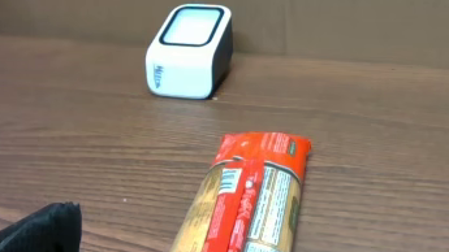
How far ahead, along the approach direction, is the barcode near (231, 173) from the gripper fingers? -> 20.2 centimetres
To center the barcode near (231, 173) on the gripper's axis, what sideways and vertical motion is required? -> Left by 4.3 centimetres and down by 14.2 centimetres
